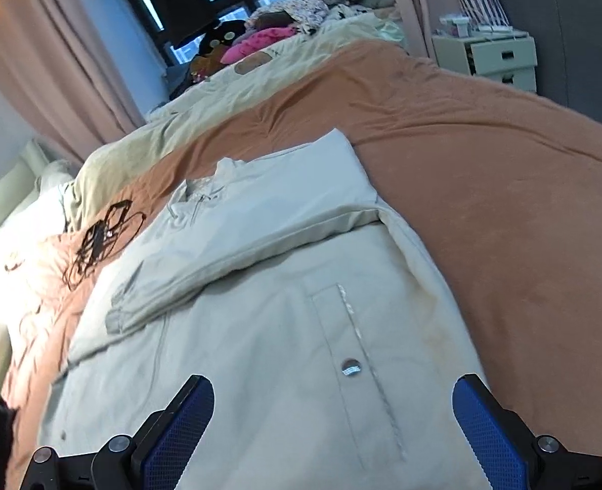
Which object, the spot at pixel [187, 266] or the spot at pixel [212, 37], has more distance to the camera?
spot at pixel [212, 37]

Quick check: how far is the spot at pixel [340, 271] from the spot at pixel [165, 158] in centimeters?
81.1

Which of the two, the spot at pixel [340, 271] or the spot at pixel [396, 405], is further from the camera?
spot at pixel [340, 271]

